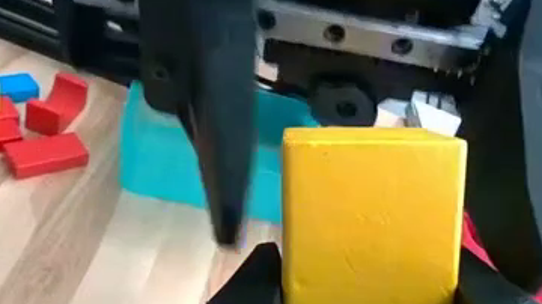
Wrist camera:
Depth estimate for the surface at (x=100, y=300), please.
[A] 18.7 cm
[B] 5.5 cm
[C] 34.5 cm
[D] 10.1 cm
[C] 34.5 cm

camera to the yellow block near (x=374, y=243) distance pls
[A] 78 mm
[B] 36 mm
[A] 78 mm

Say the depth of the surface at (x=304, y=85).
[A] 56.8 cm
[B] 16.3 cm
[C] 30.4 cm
[B] 16.3 cm

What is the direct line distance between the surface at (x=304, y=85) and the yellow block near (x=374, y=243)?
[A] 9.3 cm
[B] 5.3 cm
[A] 9.3 cm

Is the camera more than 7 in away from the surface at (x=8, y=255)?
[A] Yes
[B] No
[A] Yes

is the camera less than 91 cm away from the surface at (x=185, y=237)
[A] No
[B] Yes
[B] Yes

